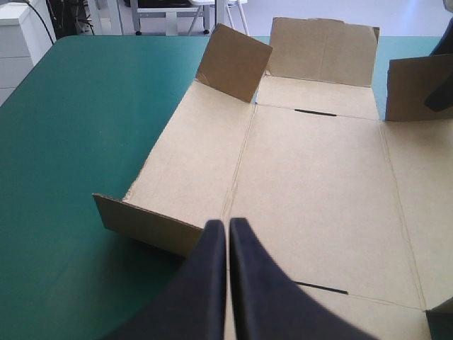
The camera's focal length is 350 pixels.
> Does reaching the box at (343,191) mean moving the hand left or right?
right
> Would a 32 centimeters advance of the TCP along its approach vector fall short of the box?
No
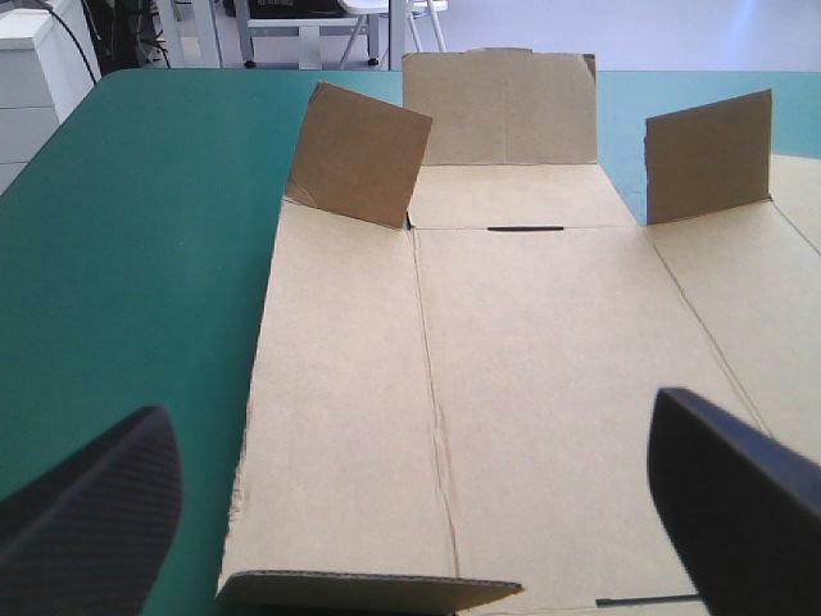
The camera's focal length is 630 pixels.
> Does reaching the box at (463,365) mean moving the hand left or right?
right
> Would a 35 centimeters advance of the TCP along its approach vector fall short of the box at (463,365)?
No
